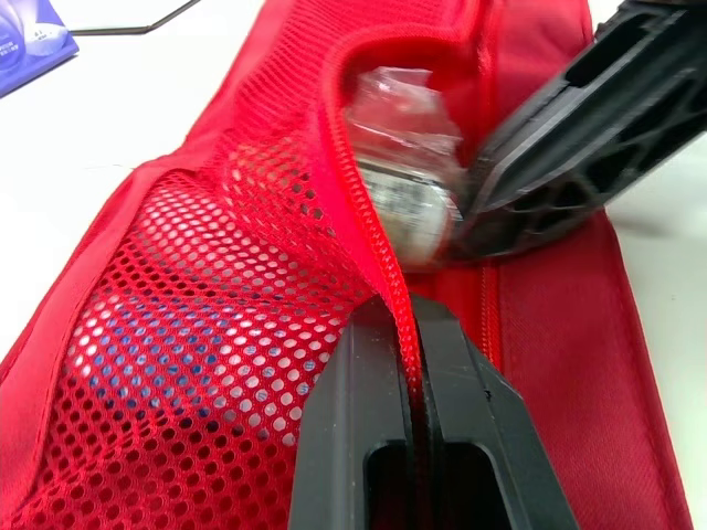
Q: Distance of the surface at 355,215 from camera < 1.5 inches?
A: nope
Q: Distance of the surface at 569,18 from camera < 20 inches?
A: yep
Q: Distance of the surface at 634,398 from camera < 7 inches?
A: yep
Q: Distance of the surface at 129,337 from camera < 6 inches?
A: yep
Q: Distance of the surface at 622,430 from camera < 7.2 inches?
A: yep
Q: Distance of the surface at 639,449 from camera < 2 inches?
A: nope
